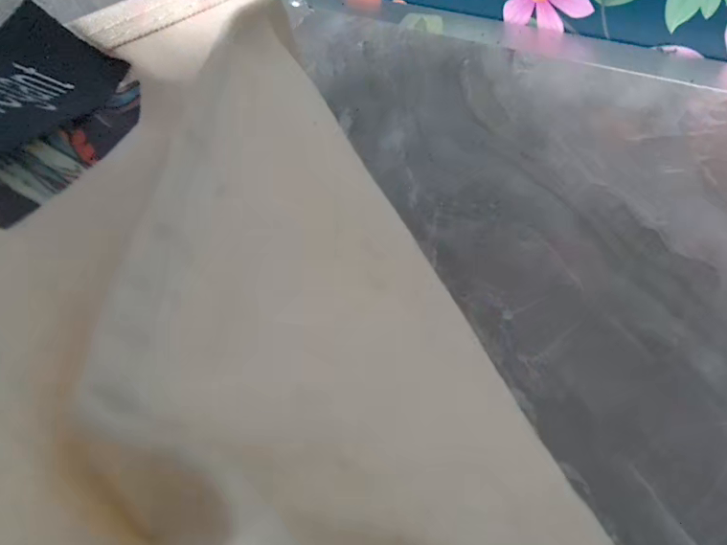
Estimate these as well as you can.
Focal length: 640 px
<question>Seen from the camera, which is farther off, the point at (424,41) or the point at (596,178)?</question>
<answer>The point at (424,41).</answer>
<question>Estimate the distance between the camera and the point at (605,115). Measure in centimeters.</question>
<answer>31.0 centimetres.</answer>
<question>I need the actual distance from the point at (612,63) to the point at (430,212), not the on-screen one. Measure in centimeters.</question>
<answer>12.6 centimetres.</answer>
<question>Tell me how far into the scene the point at (430,212) sits, measured from the camera. Measure in centimeters.</question>
<answer>30.5 centimetres.</answer>
<question>Tell me how far into the scene the point at (612,63) sits, measured from the camera. Measure in centimeters.</question>
<answer>32.7 centimetres.</answer>
<question>How far is the point at (614,145) from me, looking through this camera, in centimeters?</question>
<answer>29.8 centimetres.</answer>
<question>camera to the point at (508,166) distance pls
Measure in centimeters.</question>
<answer>30.9 centimetres.</answer>
